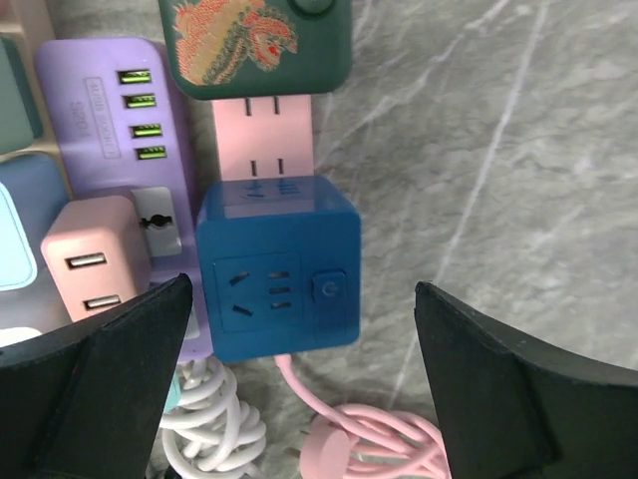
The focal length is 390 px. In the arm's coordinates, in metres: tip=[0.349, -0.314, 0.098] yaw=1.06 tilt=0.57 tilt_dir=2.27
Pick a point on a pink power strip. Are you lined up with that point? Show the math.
Pink power strip: pixel (265, 140)
Spot straight below the gripper: (302, 288)
Gap right in the picture ~ -0.007 m
Gap up in the picture ~ 0.050 m
Picture right, in the arm's axes = (cos(yaw), sin(yaw)) = (cos(1.06), sin(1.06)) = (0.489, 0.872)
Picture up, in the arm's axes = (-sin(yaw), cos(yaw)) = (-0.872, 0.489)
Move = gap right * picture right + gap up * picture up = -0.007 * (0.489, 0.872) + 0.050 * (-0.872, 0.489) = (-0.047, 0.018) m
Target = tip + move = (0.349, -0.314) + (-0.047, 0.018) = (0.302, -0.296) m
Distance to move = sqrt((-0.047)**2 + 0.018**2) = 0.050 m
Lined up (within 0.02 m)? 0.050 >= 0.02, so no
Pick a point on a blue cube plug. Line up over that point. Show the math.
Blue cube plug: pixel (277, 269)
Spot straight below the gripper: (302, 288)
Gap right in the picture ~ -0.010 m
Gap up in the picture ~ 0.009 m
Picture right, in the arm's axes = (cos(yaw), sin(yaw)) = (cos(1.06), sin(1.06)) = (0.489, 0.872)
Picture up, in the arm's axes = (-sin(yaw), cos(yaw)) = (-0.872, 0.489)
Move = gap right * picture right + gap up * picture up = -0.010 * (0.489, 0.872) + 0.009 * (-0.872, 0.489) = (-0.013, -0.004) m
Target = tip + move = (0.349, -0.314) + (-0.013, -0.004) = (0.336, -0.318) m
Distance to move = sqrt((-0.013)**2 + (-0.004)**2) = 0.014 m
Lined up to begin with (within 0.02 m)? 0.014 < 0.02, so yes
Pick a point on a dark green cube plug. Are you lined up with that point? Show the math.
Dark green cube plug: pixel (254, 45)
Spot straight below the gripper: (302, 288)
Gap right in the picture ~ -0.015 m
Gap up in the picture ~ 0.082 m
Picture right, in the arm's axes = (cos(yaw), sin(yaw)) = (cos(1.06), sin(1.06)) = (0.489, 0.872)
Picture up, in the arm's axes = (-sin(yaw), cos(yaw)) = (-0.872, 0.489)
Move = gap right * picture right + gap up * picture up = -0.015 * (0.489, 0.872) + 0.082 * (-0.872, 0.489) = (-0.079, 0.027) m
Target = tip + move = (0.349, -0.314) + (-0.079, 0.027) = (0.270, -0.287) m
Distance to move = sqrt((-0.079)**2 + 0.027**2) = 0.083 m
Lined up (within 0.02 m)? 0.083 >= 0.02, so no
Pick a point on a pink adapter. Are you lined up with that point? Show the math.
Pink adapter: pixel (95, 259)
Spot straight below the gripper: (302, 288)
Gap right in the picture ~ -0.072 m
Gap up in the picture ~ 0.014 m
Picture right, in the arm's axes = (cos(yaw), sin(yaw)) = (cos(1.06), sin(1.06)) = (0.489, 0.872)
Picture up, in the arm's axes = (-sin(yaw), cos(yaw)) = (-0.872, 0.489)
Move = gap right * picture right + gap up * picture up = -0.072 * (0.489, 0.872) + 0.014 * (-0.872, 0.489) = (-0.047, -0.056) m
Target = tip + move = (0.349, -0.314) + (-0.047, -0.056) = (0.302, -0.370) m
Distance to move = sqrt((-0.047)**2 + (-0.056)**2) = 0.073 m
Lined up (within 0.02 m)? 0.073 >= 0.02, so no
